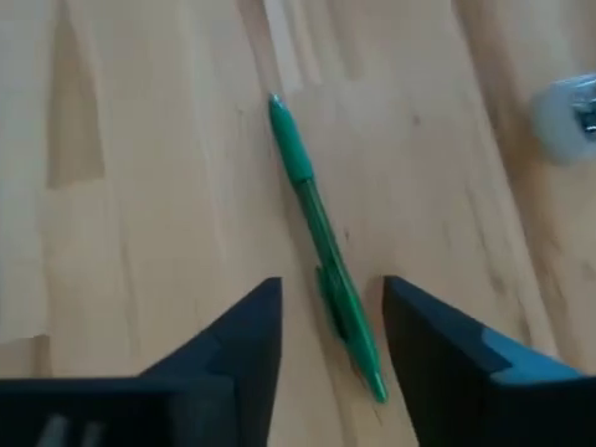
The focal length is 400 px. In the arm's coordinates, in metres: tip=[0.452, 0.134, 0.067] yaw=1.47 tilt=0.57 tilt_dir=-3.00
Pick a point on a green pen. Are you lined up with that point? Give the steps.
Green pen: at (337, 287)
Where the gripper would land: (347, 295)
Error right in the image ~ -0.004 m
Error up in the image ~ 0.004 m
Image right, in the arm's axes = (cos(yaw), sin(yaw)) = (cos(1.47), sin(1.47)) = (0.101, 0.995)
Image up, in the arm's axes = (-sin(yaw), cos(yaw)) = (-0.995, 0.101)
Move = error right * image right + error up * image up = -0.004 * (0.101, 0.995) + 0.004 * (-0.995, 0.101) = (-0.004, -0.004) m
Goal = tip + move = (0.452, 0.134) + (-0.004, -0.004) = (0.448, 0.130) m
Distance to move = sqrt((-0.004)**2 + (-0.004)**2) = 0.006 m
Lined up (within 0.02 m)? 0.006 < 0.02, so yes
